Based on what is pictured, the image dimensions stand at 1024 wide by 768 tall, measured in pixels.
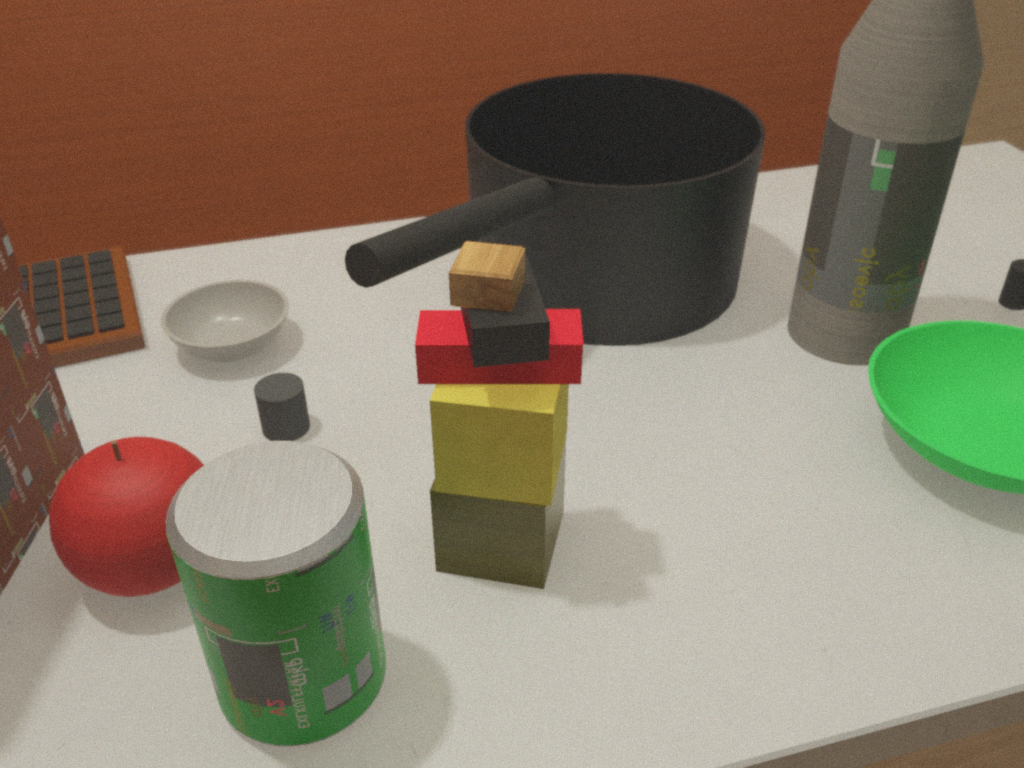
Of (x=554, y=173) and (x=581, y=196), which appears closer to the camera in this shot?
(x=581, y=196)

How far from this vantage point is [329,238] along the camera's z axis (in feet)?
2.508

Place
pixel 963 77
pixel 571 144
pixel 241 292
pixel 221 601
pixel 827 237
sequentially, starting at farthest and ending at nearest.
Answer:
pixel 571 144 > pixel 241 292 > pixel 827 237 > pixel 963 77 > pixel 221 601

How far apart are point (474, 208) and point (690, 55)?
1.868 ft

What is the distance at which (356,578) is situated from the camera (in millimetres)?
372

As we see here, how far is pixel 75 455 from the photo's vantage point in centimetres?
54.5

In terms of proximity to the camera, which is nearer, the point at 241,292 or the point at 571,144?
the point at 241,292

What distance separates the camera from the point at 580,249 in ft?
1.969

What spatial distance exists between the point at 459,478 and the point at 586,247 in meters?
0.214

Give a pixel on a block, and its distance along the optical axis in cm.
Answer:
[487,276], 38.8 cm

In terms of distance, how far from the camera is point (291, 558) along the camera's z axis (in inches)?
13.52

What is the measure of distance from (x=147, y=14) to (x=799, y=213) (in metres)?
0.579

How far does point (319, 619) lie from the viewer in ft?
1.192

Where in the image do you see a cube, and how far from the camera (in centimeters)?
(499, 439), 42.3 centimeters

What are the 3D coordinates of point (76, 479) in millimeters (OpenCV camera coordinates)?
(-198, 43, 440)

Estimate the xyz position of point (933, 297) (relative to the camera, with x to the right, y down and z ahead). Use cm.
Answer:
(29.9, -6.1, 68.8)

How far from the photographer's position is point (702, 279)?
63.0cm

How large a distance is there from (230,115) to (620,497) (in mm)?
586

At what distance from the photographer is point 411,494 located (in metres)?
0.528
